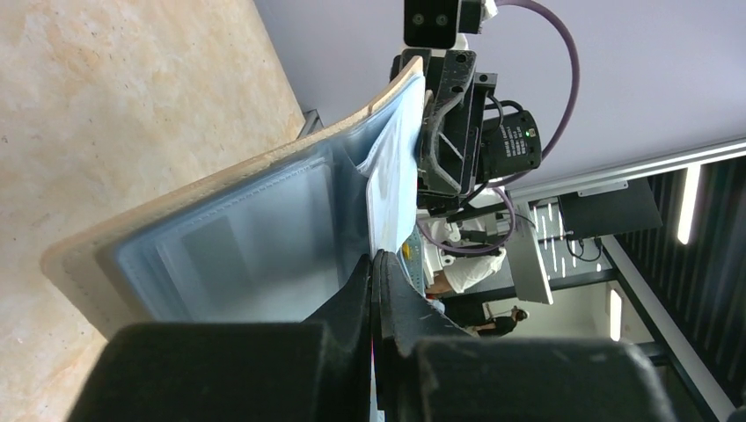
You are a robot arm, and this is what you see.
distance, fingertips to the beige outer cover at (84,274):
9 cm
